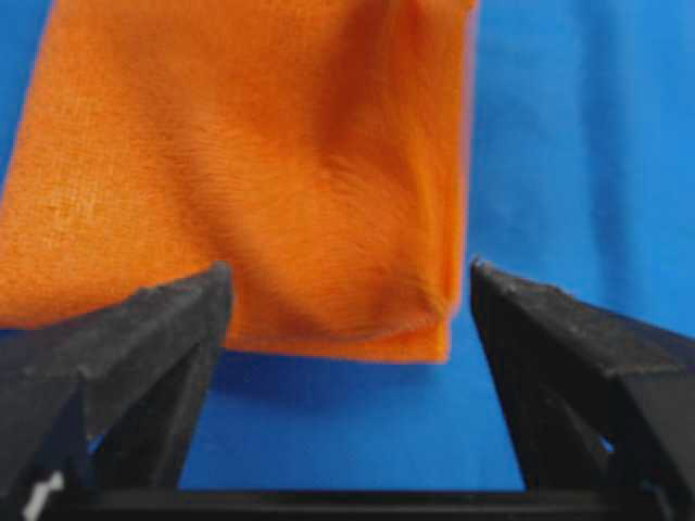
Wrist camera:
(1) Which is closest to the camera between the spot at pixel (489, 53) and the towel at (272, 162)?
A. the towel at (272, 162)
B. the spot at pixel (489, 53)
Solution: A
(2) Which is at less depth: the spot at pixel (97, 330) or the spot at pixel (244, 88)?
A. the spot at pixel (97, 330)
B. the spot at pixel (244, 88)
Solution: A
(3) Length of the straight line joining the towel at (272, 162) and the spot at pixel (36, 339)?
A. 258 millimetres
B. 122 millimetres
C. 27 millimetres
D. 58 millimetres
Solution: B
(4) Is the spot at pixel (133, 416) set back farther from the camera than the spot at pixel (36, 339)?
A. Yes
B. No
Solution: A
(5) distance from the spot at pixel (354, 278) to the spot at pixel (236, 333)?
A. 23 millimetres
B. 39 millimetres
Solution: B
